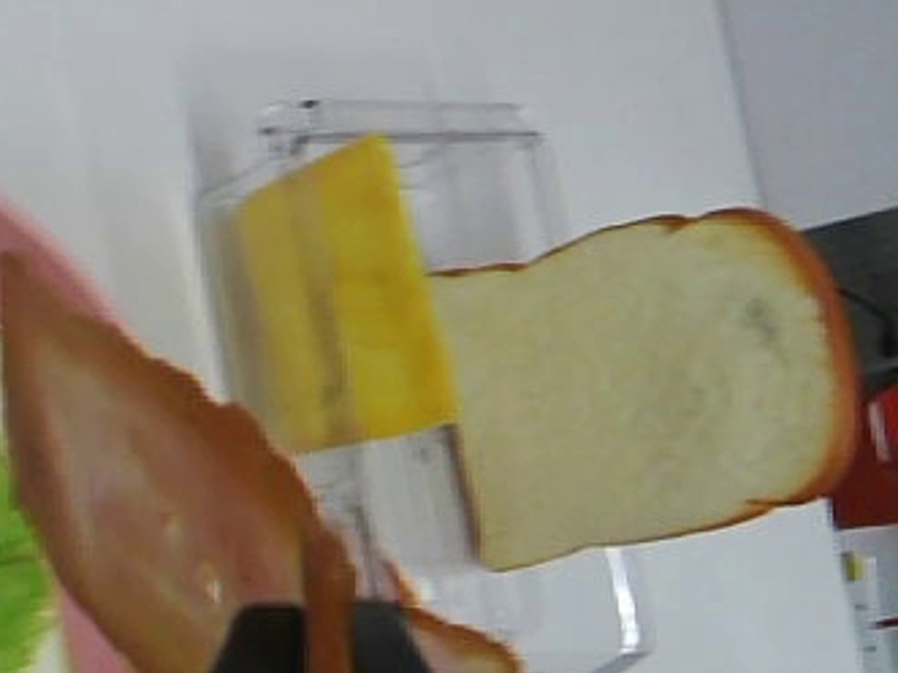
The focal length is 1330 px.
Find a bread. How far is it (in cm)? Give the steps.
Pixel: (652, 373)
Edges: (620, 228), (680, 532)
Apparent span = sqrt((680 - 620)**2 + (532 - 228)**2) = 310 px
Real span ~ 9.9 cm
Distance from the camera = focal length * real span / apparent span = 1330 * 9.9 / 310 = 42.5 cm
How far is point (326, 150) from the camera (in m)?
0.381
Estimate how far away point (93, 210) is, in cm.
38.4
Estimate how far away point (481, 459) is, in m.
0.470
